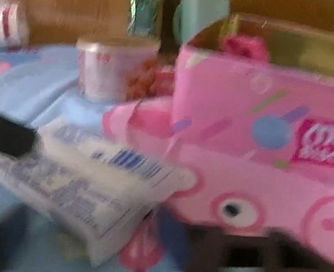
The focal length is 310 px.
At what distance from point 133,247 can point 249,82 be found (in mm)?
129

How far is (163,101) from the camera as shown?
30.4cm

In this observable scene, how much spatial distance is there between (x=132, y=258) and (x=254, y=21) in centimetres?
42.9

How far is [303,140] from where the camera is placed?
0.209 meters

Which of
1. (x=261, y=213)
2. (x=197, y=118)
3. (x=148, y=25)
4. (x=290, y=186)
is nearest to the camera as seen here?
(x=261, y=213)

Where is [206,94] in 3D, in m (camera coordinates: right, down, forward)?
(0.028, -0.029, 0.223)

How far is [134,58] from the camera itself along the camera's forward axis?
28.6 centimetres

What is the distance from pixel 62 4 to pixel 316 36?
1.547 ft

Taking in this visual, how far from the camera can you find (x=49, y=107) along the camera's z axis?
0.276 m

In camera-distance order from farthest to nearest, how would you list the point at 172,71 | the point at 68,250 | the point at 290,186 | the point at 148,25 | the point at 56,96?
1. the point at 148,25
2. the point at 172,71
3. the point at 56,96
4. the point at 290,186
5. the point at 68,250

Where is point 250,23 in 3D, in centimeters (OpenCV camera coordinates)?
(14.0, -17.3, 46.8)

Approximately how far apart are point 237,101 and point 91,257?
0.140 metres

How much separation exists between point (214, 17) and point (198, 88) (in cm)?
29.1

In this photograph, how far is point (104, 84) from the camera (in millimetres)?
292

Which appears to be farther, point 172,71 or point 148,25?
point 148,25

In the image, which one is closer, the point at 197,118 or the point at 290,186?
the point at 290,186

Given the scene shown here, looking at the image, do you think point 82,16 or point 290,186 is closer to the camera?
point 290,186

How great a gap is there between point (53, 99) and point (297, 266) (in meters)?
0.273

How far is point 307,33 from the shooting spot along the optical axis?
17.68 inches

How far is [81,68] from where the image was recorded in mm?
300

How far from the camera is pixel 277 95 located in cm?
20.4

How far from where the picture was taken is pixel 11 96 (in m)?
0.297

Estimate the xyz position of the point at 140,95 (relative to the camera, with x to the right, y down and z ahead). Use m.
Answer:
(-0.026, -0.040, 0.307)
